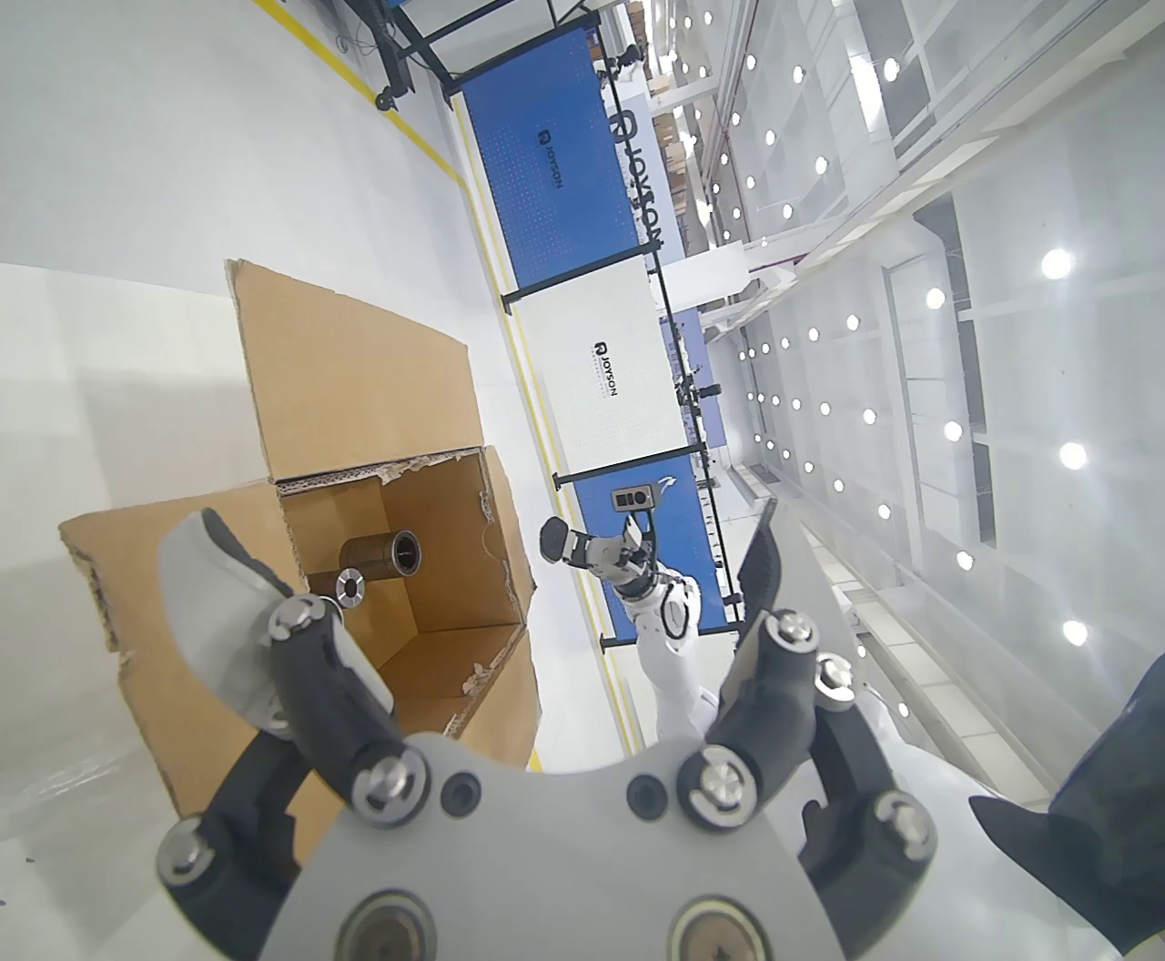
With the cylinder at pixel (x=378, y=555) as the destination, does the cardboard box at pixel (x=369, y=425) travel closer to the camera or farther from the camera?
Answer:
farther
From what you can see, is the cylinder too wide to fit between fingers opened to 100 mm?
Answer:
Nope
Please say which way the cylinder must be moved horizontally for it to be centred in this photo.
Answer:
right
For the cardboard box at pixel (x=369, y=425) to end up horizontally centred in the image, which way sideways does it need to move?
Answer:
right
